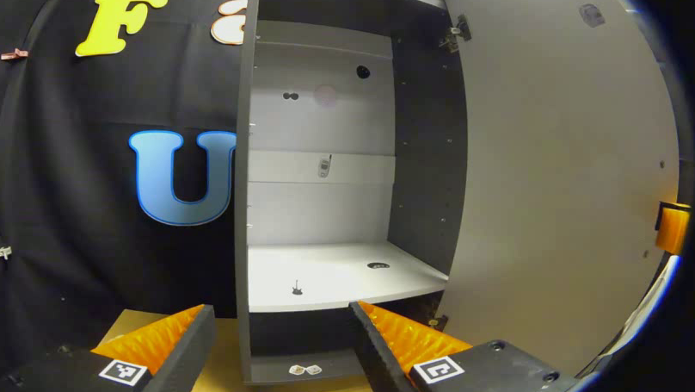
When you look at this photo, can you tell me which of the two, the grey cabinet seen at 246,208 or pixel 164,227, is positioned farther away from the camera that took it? Pixel 164,227.
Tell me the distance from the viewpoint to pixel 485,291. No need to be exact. 0.36 meters.
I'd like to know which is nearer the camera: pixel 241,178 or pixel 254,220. Pixel 241,178.
